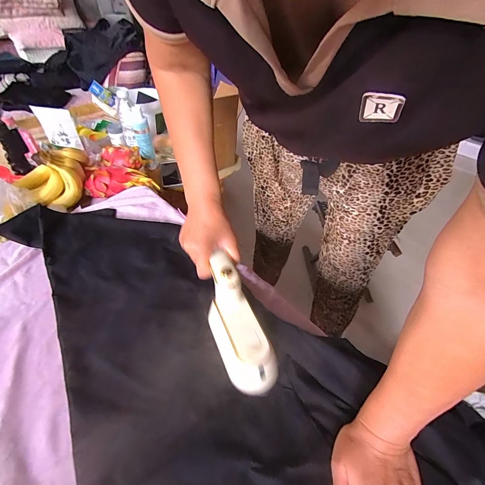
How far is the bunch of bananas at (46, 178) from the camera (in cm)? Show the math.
Edge pixels: (14, 182), (84, 182)
True size ≈ 19.0 cm
Apparent size = 84 - 14 = 70 px
Focal length ≈ 270 px
Depth = focal length · true size / apparent size = 270 · 19.0 / 70 = 73.3 cm
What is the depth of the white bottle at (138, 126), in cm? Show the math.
Edge pixels: (124, 88), (144, 159)
True size ≈ 22.7 cm
Apparent size = √((144 - 124)² + (159 - 88)²) = 74 px
Depth = focal length · true size / apparent size = 270 · 22.7 / 74 = 82.8 cm
